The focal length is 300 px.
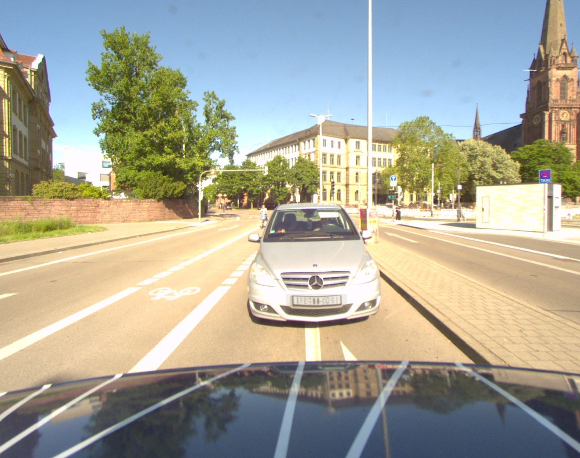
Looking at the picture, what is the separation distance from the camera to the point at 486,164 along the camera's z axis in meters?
59.9

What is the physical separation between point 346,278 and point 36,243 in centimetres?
1572

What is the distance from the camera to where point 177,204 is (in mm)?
34814

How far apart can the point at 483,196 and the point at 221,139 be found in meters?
26.3

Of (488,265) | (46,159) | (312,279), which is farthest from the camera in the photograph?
(46,159)

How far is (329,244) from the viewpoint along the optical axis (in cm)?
455

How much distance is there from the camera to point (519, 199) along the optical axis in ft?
57.0

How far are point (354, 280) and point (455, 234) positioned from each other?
52.6 ft

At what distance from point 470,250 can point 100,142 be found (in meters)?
38.2

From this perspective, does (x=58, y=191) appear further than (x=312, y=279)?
Yes

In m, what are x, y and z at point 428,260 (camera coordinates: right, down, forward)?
(4.07, 0.91, 8.79)

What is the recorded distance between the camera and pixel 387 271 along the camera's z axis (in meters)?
6.95

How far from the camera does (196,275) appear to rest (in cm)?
780

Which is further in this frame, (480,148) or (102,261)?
(480,148)

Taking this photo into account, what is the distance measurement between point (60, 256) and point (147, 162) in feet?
74.2

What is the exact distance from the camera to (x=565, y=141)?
73.0 meters

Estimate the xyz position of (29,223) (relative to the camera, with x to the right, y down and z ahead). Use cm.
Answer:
(-1534, -38, 1874)

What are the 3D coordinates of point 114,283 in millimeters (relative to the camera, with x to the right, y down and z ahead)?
(-4017, 1232, 7326)

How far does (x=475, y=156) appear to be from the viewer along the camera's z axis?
64.3 m

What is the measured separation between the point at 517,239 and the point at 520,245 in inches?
90.0

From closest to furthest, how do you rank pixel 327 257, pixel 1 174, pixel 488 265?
pixel 327 257, pixel 488 265, pixel 1 174

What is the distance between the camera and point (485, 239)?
47.4 ft
